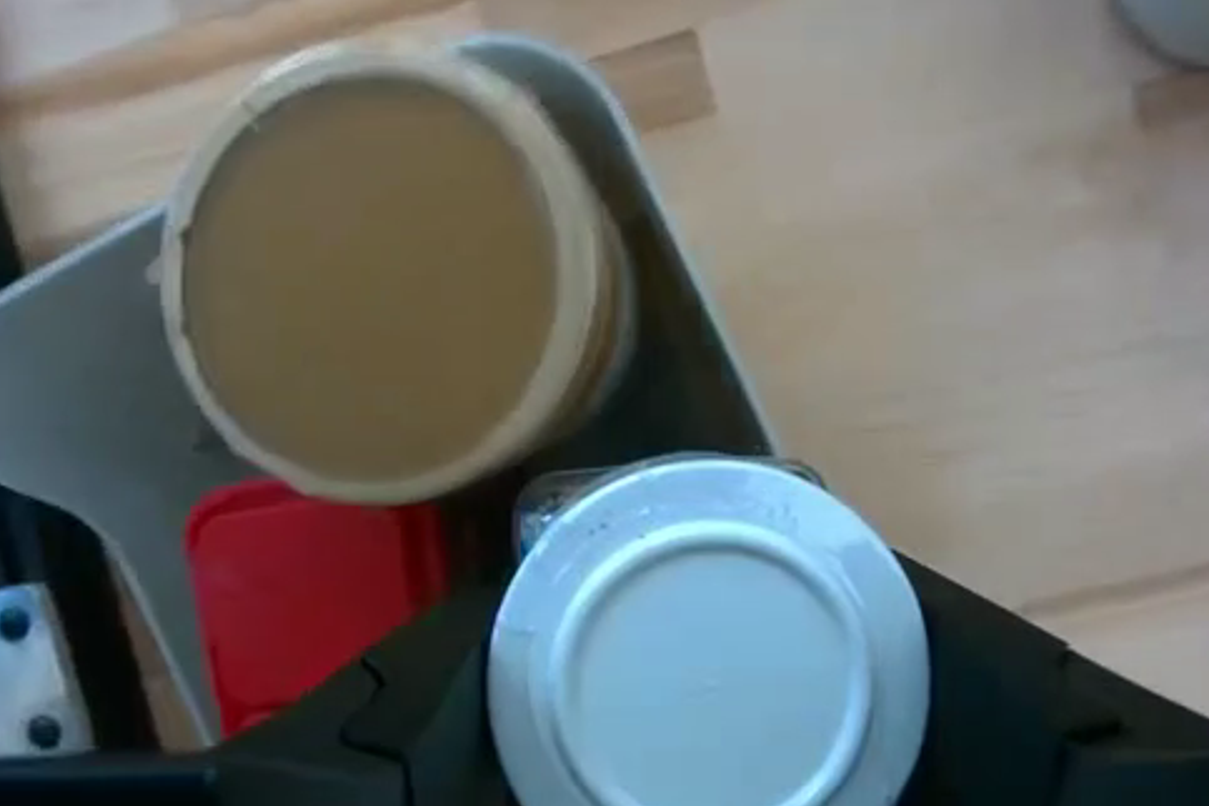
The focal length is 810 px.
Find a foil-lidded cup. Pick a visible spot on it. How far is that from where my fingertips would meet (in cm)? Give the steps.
Where the fingertips would meet: at (683, 584), depth ≈ 11.0 cm
Foil-lidded cup: at (704, 662), depth ≈ 7.8 cm
Ahead = object depth - fingertip depth = 7.8 - 11.0 = -3.2 cm
Right of the fingertips ≈ -0.1 cm
Down from the fingertips ≈ 0.2 cm
Total distance = √(ahead² + right² + down²) = √((-3.2)² + (-0.1)² + 0.2²) = 3.2 cm
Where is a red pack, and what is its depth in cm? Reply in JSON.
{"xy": [311, 599], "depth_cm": 14.1}
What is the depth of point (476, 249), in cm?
10.2
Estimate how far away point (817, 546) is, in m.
0.08
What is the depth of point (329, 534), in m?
0.14
